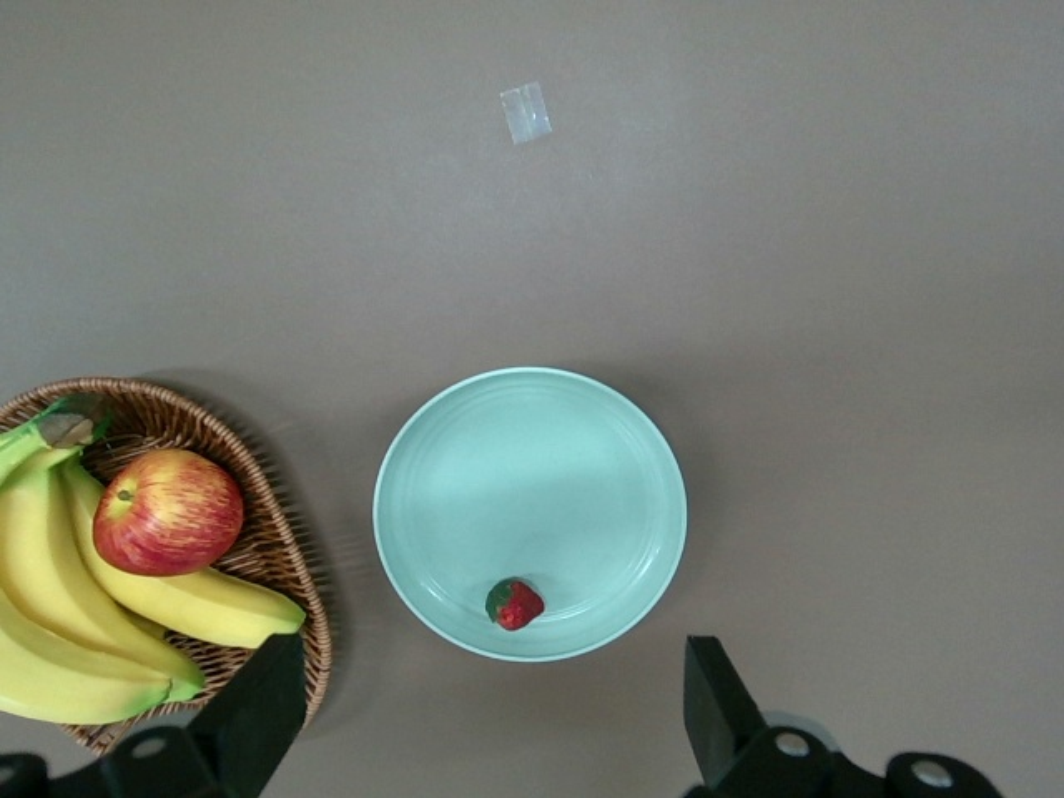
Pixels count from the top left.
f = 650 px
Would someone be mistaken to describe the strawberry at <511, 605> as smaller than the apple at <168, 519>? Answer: no
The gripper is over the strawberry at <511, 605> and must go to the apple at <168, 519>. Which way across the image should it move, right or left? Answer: left
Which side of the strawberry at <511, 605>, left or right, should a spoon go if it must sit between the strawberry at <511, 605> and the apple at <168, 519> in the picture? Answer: left
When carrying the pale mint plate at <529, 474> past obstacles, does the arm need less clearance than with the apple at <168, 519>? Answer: no
